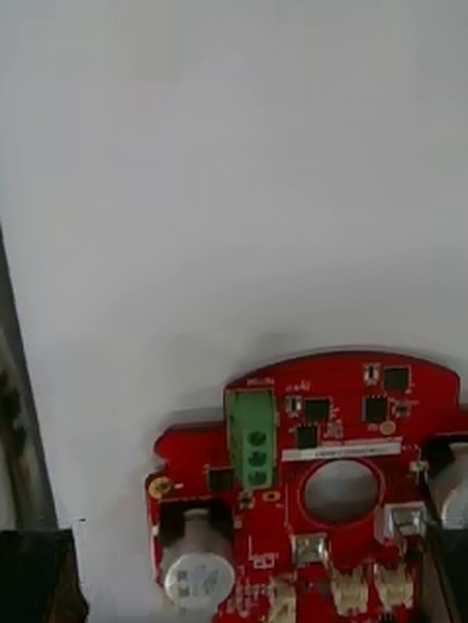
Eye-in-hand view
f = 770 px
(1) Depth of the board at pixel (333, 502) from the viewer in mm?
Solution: 193
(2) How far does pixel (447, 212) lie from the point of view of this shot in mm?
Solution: 157
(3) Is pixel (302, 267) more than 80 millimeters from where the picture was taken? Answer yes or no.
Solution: yes
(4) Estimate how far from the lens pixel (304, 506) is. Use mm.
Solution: 192
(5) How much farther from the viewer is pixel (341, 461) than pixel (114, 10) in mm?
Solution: 58
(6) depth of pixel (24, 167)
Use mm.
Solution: 144
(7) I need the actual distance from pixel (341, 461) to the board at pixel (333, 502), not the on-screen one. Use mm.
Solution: 12
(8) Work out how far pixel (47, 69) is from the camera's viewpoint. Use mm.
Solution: 134
